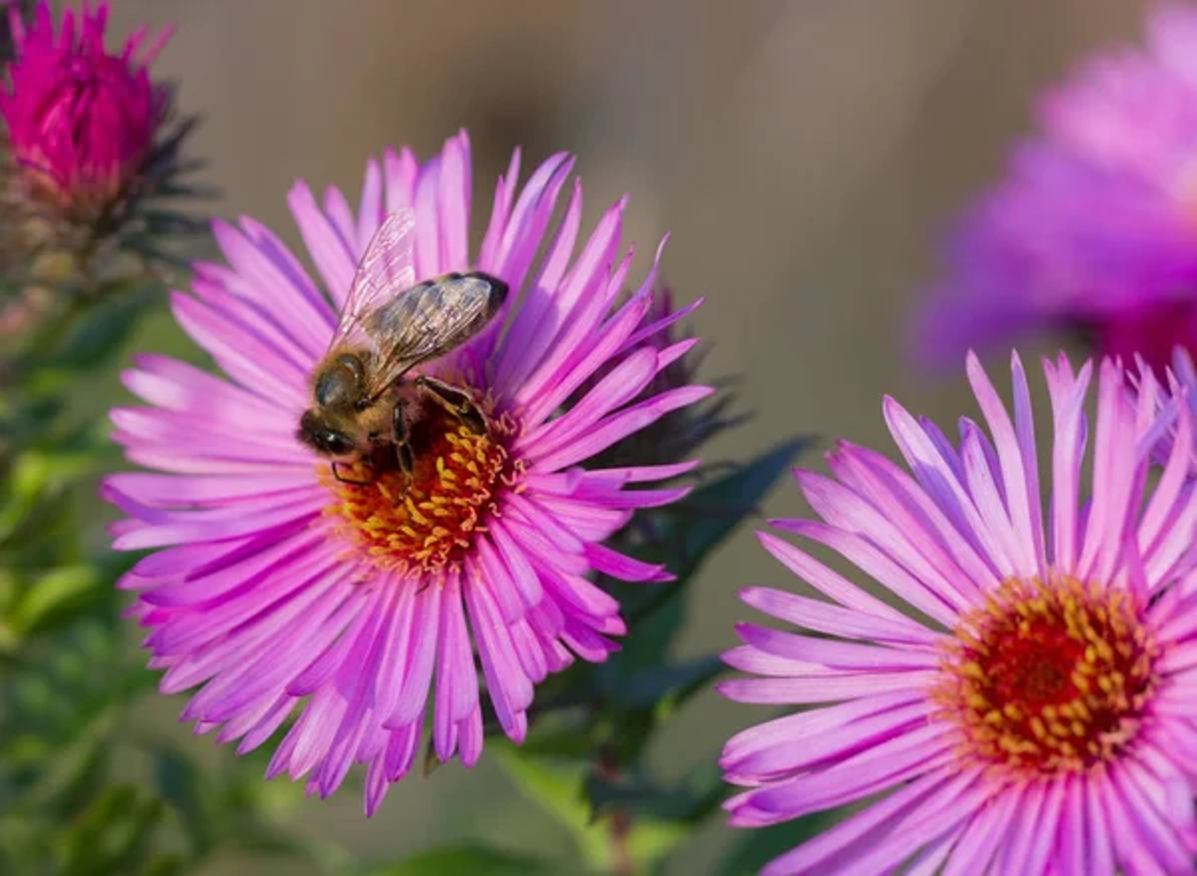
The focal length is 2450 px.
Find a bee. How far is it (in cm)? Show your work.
Pixel: (392, 352)
Opposite edges: (342, 481), (411, 214)
Apparent span = √((411 - 342)² + (481 - 214)²) = 276 px
True span ≈ 1.5 cm
Depth = focal length · true span / apparent span = 2450 · 1.5 / 276 = 13.3 cm
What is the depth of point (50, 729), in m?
0.147
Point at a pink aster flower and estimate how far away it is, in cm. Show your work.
Pixel: (392, 541)
Opposite edges: (236, 739), (571, 164)
Apparent span = √((571 - 236)² + (739 - 164)²) = 665 px
True span ≈ 3.4 cm
Depth = focal length · true span / apparent span = 2450 · 3.4 / 665 = 12.5 cm
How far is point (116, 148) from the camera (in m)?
0.133
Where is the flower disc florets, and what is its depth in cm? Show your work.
Pixel: (1048, 675)
Opposite edges: (946, 715), (1148, 637)
Apparent span = √((1148 - 946)² + (715 - 637)²) = 217 px
True span ≈ 1.0 cm
Depth = focal length · true span / apparent span = 2450 · 1.0 / 217 = 11.3 cm
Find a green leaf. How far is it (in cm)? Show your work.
Pixel: (697, 545)
Opposite edges: (619, 661), (800, 438)
Apparent span = √((800 - 619)² + (661 - 438)²) = 287 px
True span ≈ 1.5 cm
Depth = focal length · true span / apparent span = 2450 · 1.5 / 287 = 12.8 cm
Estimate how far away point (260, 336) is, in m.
0.135
